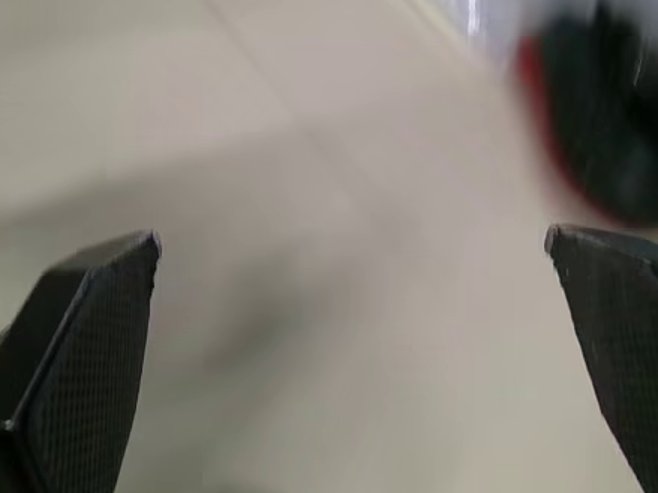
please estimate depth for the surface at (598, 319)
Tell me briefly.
About 9.0cm from the camera.

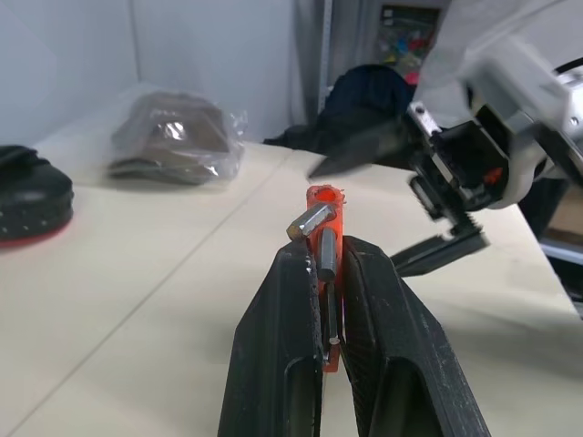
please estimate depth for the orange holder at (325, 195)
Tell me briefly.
About 9.8cm from the camera.

